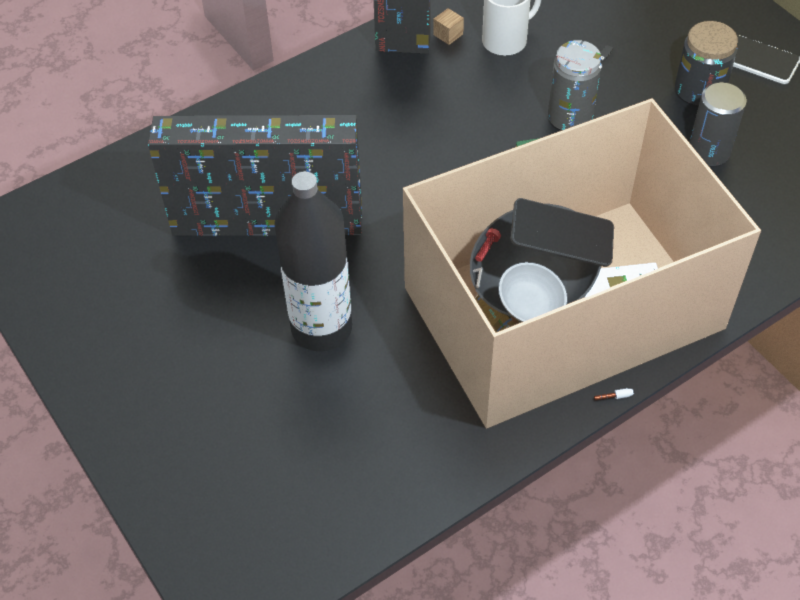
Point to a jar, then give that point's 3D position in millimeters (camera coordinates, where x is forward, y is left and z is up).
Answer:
(705, 59), at (1890, -476, 375)

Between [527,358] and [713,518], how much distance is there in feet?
3.62

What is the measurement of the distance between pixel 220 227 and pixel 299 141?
0.23 metres

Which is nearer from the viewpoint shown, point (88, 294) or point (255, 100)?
point (88, 294)

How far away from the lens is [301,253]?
152.3 centimetres

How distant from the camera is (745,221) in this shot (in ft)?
5.10

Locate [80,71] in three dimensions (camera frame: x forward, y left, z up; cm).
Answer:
(323.6, 85.3, 61.0)

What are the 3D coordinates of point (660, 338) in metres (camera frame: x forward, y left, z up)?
(1.648, -0.354, -0.052)

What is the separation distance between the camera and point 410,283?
5.666 feet

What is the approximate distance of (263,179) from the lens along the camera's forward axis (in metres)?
1.72

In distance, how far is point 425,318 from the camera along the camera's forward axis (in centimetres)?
171.9

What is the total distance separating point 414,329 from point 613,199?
370mm

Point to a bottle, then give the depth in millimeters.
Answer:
(314, 266), 1544 millimeters

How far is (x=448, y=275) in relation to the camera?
60.42 inches

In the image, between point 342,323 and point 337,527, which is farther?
point 342,323

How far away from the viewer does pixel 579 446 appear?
5.319 ft

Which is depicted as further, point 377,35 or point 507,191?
point 377,35

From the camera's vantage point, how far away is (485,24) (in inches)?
79.58

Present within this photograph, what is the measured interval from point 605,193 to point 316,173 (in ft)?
1.42
